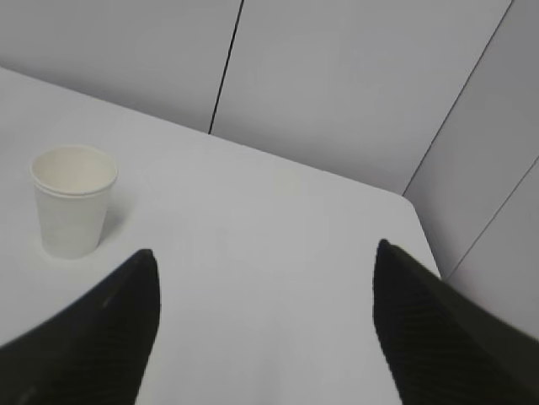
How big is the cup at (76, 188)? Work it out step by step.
Real span ≈ 10.6 cm
Endpoints: (70, 145), (87, 253)
Span in pixels = √((87 − 70)² + (253 − 145)²) = 109 px
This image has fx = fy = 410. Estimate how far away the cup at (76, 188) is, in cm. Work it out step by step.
Distance from the camera = focal length × real span ÷ span in pixels = 410 × 10.6 ÷ 109 = 39.9 cm
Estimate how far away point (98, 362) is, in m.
0.080
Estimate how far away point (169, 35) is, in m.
0.648
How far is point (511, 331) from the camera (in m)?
0.077
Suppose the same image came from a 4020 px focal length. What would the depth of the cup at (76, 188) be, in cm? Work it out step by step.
Distance from the camera = focal length × real span ÷ span in pixels = 4020 × 10.6 ÷ 109 = 390.9 cm
